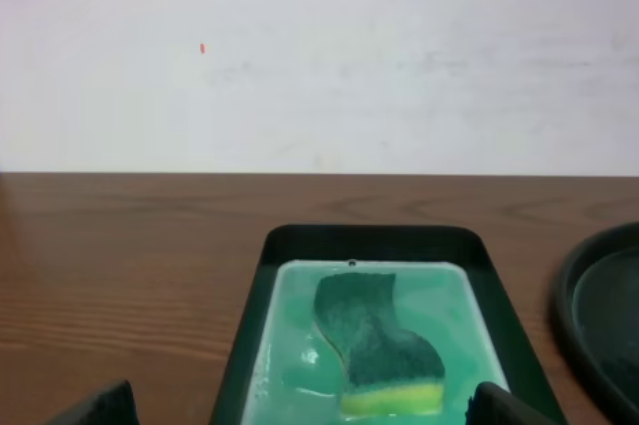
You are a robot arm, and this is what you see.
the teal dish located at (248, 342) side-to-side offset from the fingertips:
left by 39 millimeters
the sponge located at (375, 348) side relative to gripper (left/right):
right
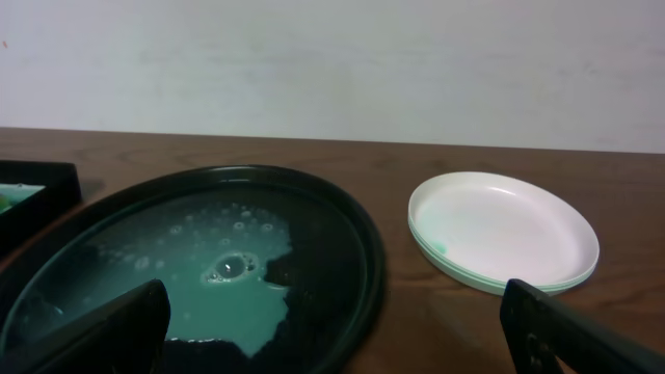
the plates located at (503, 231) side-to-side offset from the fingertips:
right by 196 millimeters
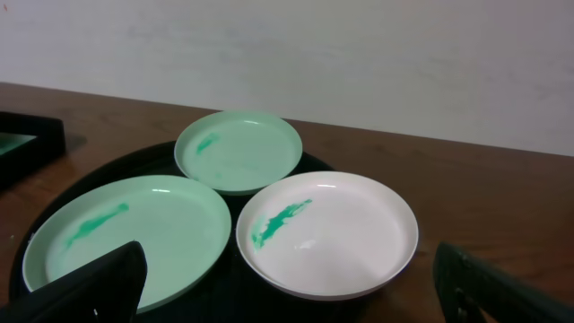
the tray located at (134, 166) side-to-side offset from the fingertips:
left by 213 millimeters
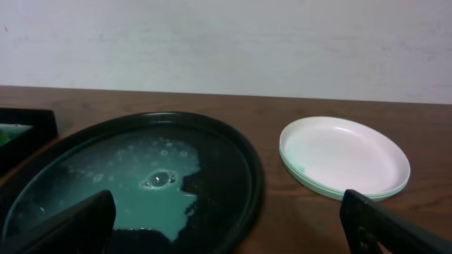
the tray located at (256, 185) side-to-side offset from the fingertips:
right by 44 millimeters
